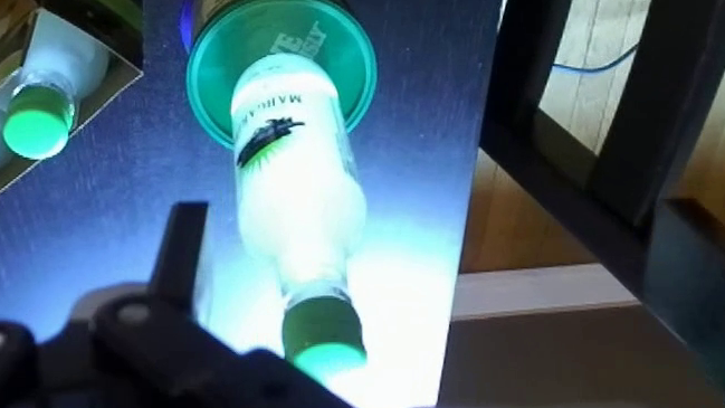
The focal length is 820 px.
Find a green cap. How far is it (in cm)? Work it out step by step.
Position in the image: (39, 112)
Opposite edges: (29, 157), (49, 87)
Apparent size = √((49 - 29)² + (157 - 87)²) = 73 px
Actual size ≈ 2.9 cm
Depth = focal length × actual size / apparent size = 820 × 2.9 / 73 = 32.6 cm
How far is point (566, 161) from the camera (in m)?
0.542
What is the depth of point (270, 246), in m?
0.280
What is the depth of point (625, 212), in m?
0.489
